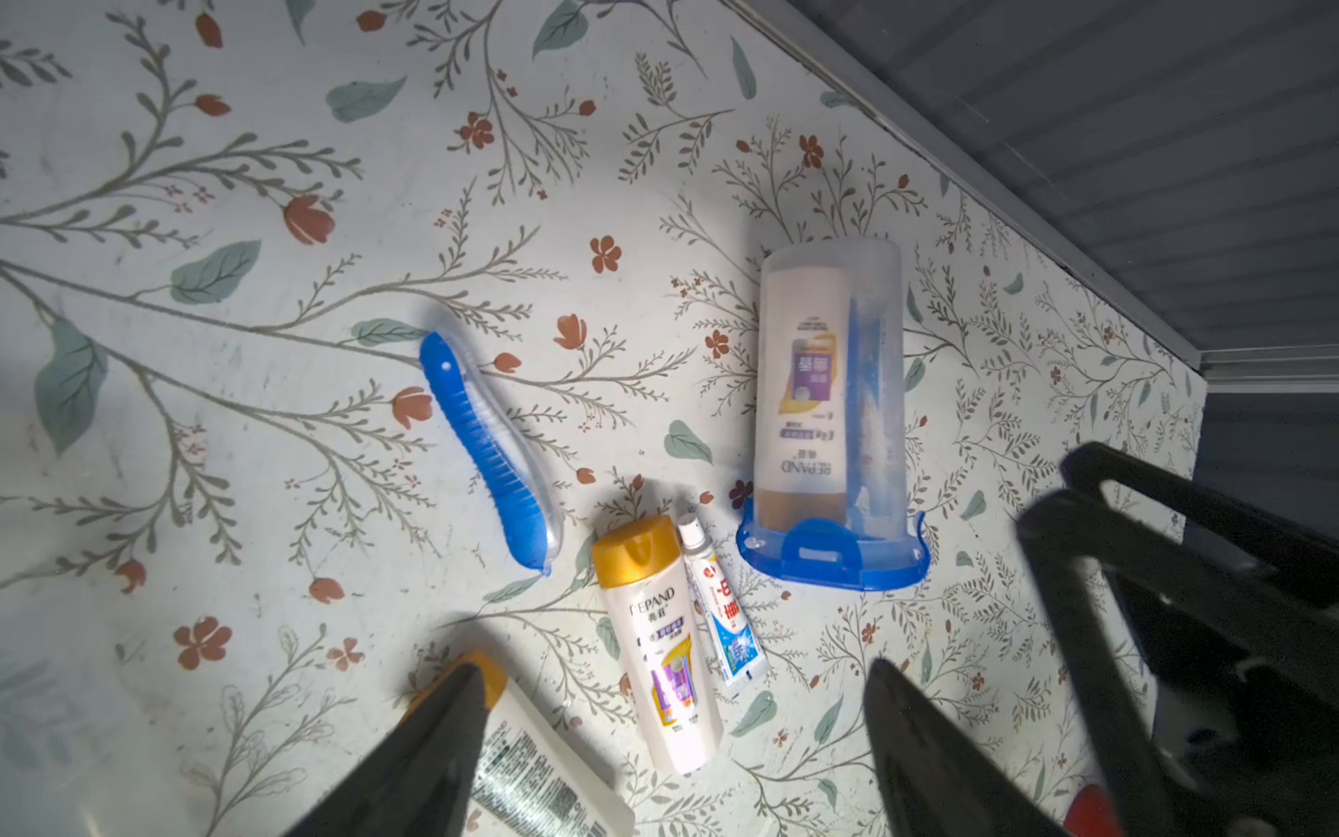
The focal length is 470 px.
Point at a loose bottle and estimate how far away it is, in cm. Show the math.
Position in the image: (655, 638)
Opposite edges: (630, 524), (697, 769)
Size in pixels = √((697 − 630)² + (769 − 524)²) = 254 px
Real size ≈ 12.2 cm
Distance from the camera = focal length × real size / size in pixels = 470 × 12.2 / 254 = 22.6 cm
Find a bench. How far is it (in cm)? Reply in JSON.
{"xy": [216, 180], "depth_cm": 16.6}
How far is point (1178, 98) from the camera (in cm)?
28.6
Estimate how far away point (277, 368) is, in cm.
17.5
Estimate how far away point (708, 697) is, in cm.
23.7
